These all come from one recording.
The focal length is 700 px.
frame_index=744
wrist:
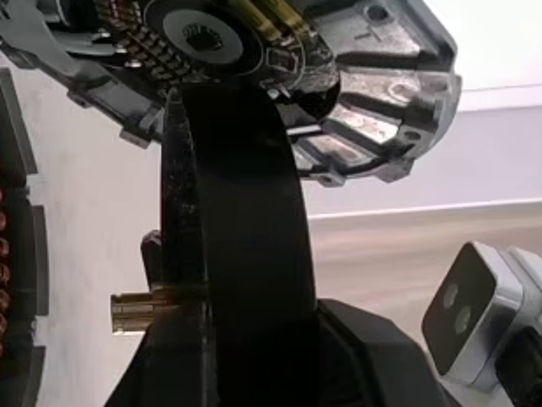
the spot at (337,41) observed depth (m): 0.095
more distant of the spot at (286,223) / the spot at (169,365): spot at (286,223)
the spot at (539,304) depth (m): 0.215
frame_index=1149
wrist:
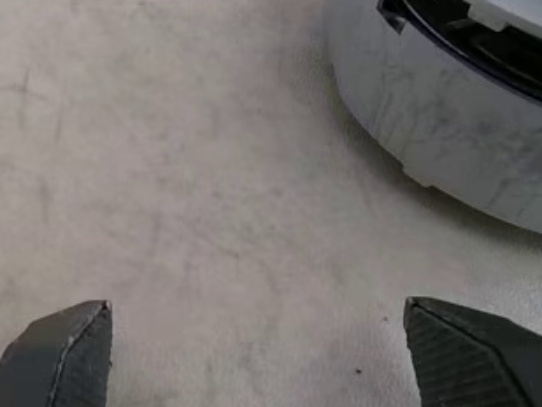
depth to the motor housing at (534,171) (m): 0.102
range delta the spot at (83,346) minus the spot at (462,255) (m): -0.021
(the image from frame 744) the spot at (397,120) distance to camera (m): 0.107
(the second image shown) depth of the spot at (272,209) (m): 0.115
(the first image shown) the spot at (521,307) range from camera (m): 0.215
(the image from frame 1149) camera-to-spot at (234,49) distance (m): 0.141
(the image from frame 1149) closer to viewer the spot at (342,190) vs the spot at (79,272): spot at (79,272)
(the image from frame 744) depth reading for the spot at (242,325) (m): 0.091
